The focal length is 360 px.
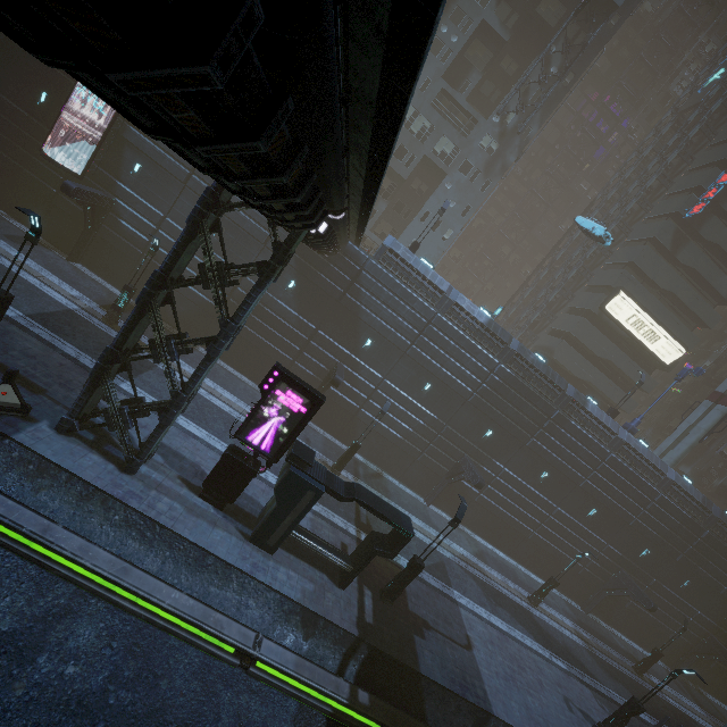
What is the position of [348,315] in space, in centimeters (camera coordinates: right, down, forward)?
(-107, -337, 2541)

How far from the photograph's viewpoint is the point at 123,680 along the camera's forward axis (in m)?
9.07

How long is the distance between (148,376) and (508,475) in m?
25.8

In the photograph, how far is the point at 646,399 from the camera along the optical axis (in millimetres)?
52250

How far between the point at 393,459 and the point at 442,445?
3893 millimetres

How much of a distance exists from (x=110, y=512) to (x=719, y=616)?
49.3 m

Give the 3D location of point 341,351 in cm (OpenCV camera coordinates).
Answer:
(-157, -85, 2578)

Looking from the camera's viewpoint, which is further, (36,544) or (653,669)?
(653,669)

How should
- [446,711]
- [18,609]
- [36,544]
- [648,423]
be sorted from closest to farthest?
[18,609], [36,544], [446,711], [648,423]

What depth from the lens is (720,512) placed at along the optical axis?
102 ft

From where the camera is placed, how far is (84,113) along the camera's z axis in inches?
865

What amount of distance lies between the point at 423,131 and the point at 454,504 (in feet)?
114

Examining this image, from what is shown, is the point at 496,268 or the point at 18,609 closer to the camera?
the point at 18,609

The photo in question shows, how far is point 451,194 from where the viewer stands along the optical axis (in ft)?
121

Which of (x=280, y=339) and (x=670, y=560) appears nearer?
(x=280, y=339)

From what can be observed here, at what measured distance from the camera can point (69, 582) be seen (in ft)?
32.9

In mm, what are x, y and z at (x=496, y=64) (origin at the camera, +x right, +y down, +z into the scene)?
(14056, -31522, 38281)

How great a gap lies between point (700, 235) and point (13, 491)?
53.6 metres

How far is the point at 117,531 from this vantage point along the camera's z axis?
11602 millimetres

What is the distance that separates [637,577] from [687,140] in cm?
4343

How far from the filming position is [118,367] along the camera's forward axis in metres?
12.8

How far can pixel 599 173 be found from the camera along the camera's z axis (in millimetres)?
60094

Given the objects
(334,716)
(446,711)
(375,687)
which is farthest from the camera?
(446,711)
